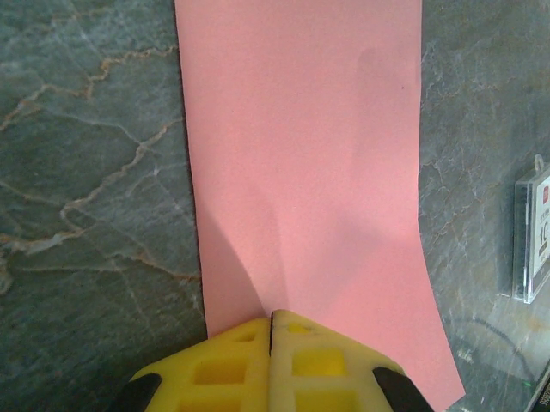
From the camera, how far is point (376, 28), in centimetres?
It's about 11.1 centimeters away.

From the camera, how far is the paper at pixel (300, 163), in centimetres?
It's about 9.5 centimeters away.

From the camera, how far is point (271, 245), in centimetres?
It's about 9.1 centimeters away.

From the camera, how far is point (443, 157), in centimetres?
It's about 15.1 centimeters away.

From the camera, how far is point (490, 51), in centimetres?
It's about 17.4 centimeters away.

